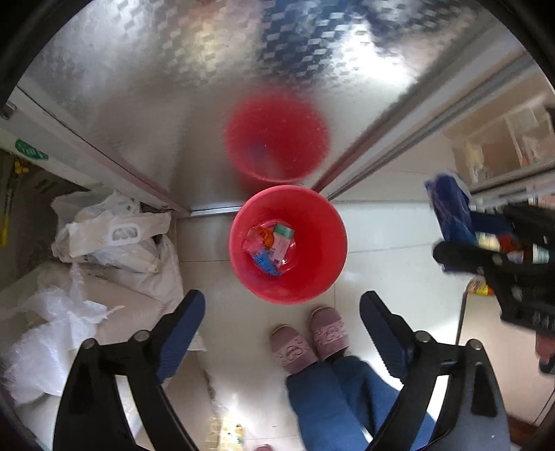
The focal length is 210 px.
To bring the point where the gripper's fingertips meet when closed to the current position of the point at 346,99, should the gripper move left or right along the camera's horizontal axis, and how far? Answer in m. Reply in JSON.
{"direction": "right", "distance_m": 0.058}

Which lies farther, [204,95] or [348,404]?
[348,404]

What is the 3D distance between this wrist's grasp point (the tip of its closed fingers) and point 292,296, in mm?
276

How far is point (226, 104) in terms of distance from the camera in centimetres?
15.1

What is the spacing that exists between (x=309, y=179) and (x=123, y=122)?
0.31 meters

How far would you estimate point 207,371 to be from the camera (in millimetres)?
534

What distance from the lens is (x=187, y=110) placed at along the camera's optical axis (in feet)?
0.47

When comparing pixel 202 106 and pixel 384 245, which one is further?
pixel 384 245

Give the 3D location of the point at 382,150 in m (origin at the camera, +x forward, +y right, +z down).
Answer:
(0.249, 0.138, -0.112)

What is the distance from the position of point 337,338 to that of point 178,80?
607 millimetres

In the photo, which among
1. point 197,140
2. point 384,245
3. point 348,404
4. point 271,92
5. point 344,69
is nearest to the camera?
point 344,69

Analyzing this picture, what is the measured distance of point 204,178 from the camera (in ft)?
1.03

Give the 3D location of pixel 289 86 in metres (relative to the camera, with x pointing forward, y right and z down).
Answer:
(0.137, 0.007, -0.113)

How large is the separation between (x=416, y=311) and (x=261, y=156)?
77.3 centimetres

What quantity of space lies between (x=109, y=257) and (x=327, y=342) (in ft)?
1.82

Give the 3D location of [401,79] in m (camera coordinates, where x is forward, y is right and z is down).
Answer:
(0.117, 0.098, -0.124)

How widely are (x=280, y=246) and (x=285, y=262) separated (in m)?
0.05

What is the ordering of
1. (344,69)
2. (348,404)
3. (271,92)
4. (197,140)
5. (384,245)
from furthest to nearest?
(384,245)
(348,404)
(197,140)
(271,92)
(344,69)

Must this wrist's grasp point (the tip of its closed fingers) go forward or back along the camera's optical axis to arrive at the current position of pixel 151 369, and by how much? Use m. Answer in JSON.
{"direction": "back", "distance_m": 0.075}

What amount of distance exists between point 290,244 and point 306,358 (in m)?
0.32

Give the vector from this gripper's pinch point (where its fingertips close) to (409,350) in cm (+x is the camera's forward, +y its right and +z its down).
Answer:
(-7.2, 4.8, 0.9)

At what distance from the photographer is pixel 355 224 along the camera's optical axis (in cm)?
64.4

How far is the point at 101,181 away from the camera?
19.7 cm

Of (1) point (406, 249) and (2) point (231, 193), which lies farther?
(1) point (406, 249)

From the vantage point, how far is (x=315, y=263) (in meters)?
0.48

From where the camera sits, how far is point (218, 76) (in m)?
0.12

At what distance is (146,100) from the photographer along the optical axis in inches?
4.48
